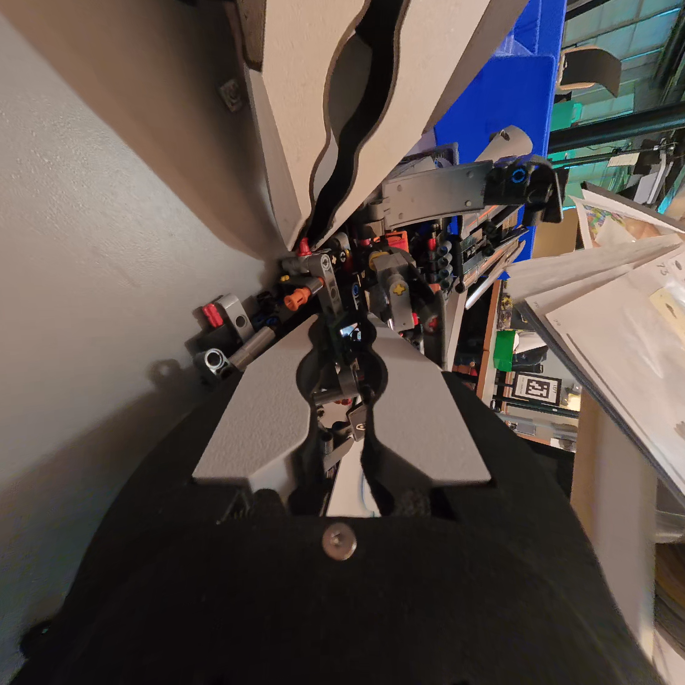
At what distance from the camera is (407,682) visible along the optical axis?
0.036m

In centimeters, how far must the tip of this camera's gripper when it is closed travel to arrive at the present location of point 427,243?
8.8

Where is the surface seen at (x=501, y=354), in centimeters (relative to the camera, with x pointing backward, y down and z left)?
(-180.9, 7.5, -100.1)

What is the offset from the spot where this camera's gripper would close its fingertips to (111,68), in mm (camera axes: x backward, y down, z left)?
(68, -65, 68)

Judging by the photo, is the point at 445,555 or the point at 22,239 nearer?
the point at 445,555

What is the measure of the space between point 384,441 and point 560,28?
1.797 ft

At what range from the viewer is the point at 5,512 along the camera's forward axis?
0.076 m

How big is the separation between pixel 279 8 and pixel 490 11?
2.51 inches

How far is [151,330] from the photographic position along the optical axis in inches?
4.00

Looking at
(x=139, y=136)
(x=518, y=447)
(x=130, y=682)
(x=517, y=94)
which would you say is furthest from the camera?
(x=517, y=94)

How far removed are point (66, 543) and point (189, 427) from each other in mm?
62

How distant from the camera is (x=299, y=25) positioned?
7.2 cm

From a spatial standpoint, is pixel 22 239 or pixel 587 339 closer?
pixel 22 239

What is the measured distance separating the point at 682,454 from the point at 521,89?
298 millimetres

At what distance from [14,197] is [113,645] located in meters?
0.098

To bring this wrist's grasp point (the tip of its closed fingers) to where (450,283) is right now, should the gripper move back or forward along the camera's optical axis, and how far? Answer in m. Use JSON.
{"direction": "forward", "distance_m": 0.049}

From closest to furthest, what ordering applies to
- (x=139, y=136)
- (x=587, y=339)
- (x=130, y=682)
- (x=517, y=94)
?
(x=130, y=682) < (x=139, y=136) < (x=587, y=339) < (x=517, y=94)

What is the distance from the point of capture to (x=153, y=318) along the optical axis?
0.101 meters

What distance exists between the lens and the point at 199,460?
0.067m

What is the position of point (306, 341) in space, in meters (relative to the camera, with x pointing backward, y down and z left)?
(-0.109, 0.000, 0.014)

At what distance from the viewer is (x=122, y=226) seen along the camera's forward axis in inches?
3.58

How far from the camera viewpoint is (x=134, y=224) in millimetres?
94

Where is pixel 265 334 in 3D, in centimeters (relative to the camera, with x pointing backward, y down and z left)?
(-12.0, -0.3, 3.2)

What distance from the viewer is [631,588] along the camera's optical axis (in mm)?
151

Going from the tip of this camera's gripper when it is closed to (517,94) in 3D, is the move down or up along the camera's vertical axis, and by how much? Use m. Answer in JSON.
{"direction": "up", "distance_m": 0.205}

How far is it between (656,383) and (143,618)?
209mm

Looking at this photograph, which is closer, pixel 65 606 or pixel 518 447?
pixel 65 606
